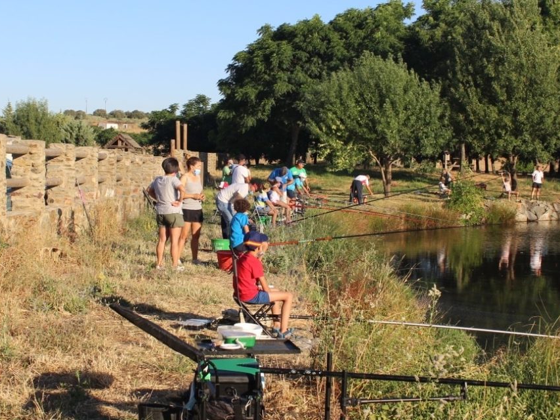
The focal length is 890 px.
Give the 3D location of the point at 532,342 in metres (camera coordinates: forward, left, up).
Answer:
(10.85, -3.06, -1.61)

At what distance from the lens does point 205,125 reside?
5820 centimetres

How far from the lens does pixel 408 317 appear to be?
9.92 m

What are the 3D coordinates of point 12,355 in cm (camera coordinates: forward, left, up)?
(631, 191, -104)

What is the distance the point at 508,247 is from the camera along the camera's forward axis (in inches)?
925

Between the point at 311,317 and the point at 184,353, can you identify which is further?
the point at 311,317

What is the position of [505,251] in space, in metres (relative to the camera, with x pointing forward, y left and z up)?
(22.53, -5.68, -1.05)

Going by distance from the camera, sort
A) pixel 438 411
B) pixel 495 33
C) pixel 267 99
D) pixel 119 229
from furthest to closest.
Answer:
1. pixel 267 99
2. pixel 495 33
3. pixel 119 229
4. pixel 438 411

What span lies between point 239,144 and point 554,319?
121 feet

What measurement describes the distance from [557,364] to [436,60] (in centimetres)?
3691

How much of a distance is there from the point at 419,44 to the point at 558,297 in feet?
98.1

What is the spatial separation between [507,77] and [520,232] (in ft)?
30.9

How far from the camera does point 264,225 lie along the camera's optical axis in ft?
53.9

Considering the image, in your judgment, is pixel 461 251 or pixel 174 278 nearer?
pixel 174 278

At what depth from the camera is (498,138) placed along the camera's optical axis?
116 feet

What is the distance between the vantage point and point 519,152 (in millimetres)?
35711

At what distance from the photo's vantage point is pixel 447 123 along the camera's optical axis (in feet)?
119

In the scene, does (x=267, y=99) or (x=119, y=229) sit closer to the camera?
(x=119, y=229)

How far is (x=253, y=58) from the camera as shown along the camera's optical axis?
46.4m

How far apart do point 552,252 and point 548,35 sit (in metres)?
16.9

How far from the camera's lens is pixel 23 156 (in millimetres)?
11962

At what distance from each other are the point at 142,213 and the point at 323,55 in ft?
96.1

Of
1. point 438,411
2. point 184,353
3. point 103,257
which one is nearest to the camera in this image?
point 184,353
